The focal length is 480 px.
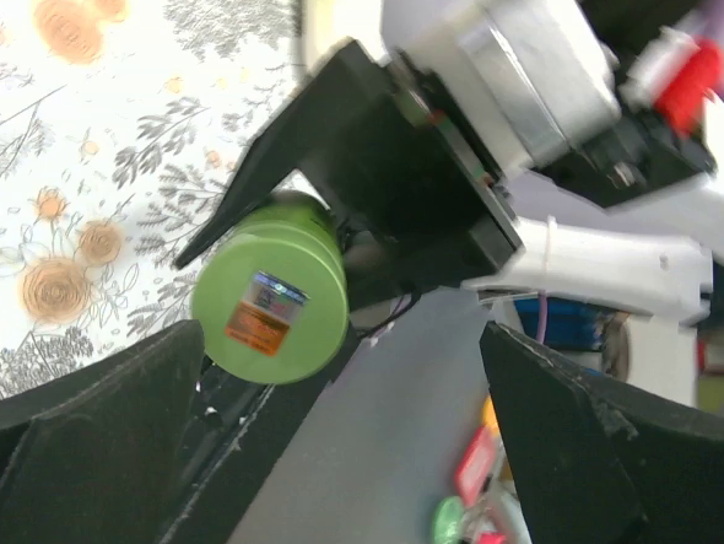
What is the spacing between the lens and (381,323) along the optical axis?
1.858 ft

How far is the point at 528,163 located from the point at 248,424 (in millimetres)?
332

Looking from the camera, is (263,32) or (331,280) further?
(263,32)

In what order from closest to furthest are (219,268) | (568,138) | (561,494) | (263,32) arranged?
1. (561,494)
2. (568,138)
3. (219,268)
4. (263,32)

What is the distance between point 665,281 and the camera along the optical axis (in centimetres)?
40.0

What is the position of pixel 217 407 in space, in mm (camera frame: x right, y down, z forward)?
(-118, 111, 390)

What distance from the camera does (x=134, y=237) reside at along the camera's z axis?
0.337 m

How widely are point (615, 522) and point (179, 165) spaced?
0.366m

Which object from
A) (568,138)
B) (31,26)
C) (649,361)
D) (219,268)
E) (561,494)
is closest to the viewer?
(561,494)

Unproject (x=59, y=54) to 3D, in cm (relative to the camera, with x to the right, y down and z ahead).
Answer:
(-19.6, -14.1, 30.2)

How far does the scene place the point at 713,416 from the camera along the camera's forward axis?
0.078 metres

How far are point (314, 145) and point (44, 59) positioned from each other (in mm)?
234

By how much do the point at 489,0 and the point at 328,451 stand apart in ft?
1.492

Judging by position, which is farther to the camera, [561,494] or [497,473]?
[497,473]

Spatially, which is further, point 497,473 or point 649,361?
point 649,361

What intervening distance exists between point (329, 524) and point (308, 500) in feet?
0.152

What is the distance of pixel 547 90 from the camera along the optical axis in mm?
117

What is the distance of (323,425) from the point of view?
0.490m

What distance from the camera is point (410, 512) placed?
2.011 feet

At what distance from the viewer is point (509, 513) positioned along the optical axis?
816 mm

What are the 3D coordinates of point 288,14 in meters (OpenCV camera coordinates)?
(-0.073, -0.256, 0.473)

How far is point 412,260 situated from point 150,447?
11.8cm

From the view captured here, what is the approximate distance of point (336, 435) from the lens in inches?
19.90
